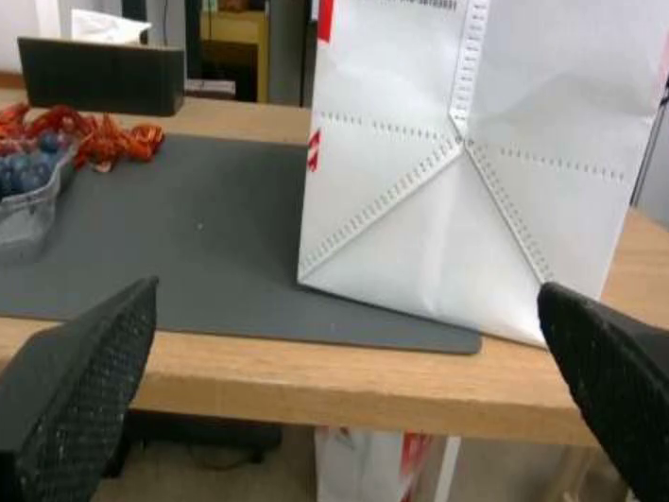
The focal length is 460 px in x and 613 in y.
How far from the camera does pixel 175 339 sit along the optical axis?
283 mm

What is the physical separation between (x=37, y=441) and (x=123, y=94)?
73.3 centimetres

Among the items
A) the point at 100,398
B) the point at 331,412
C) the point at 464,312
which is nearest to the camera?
the point at 100,398

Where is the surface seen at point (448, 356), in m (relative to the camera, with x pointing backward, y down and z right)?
(-0.301, 0.052, 0.074)

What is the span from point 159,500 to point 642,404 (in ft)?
4.054

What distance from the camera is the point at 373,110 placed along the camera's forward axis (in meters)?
0.301

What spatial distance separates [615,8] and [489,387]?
0.573 ft

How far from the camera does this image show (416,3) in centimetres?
28.4

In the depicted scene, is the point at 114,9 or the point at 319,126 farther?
the point at 114,9

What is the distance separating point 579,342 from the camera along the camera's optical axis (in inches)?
4.22

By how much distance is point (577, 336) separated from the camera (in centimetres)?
10.8

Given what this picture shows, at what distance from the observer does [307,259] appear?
1.098 feet

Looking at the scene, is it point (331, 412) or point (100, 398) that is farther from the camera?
point (331, 412)

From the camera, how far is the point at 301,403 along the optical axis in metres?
0.267

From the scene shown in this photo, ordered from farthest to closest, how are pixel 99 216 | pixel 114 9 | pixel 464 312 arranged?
pixel 114 9, pixel 99 216, pixel 464 312

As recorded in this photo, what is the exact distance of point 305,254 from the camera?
0.334 meters

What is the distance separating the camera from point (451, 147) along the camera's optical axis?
11.83 inches

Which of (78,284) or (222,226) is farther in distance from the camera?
(222,226)

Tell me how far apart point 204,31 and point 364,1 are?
2.178m

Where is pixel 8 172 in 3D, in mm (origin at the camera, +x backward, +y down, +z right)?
(-406, -55, -302)

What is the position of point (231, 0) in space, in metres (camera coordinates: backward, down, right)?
(-2.357, -0.964, -0.535)

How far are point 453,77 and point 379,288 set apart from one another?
0.116 m

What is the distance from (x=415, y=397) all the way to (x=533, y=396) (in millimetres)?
73
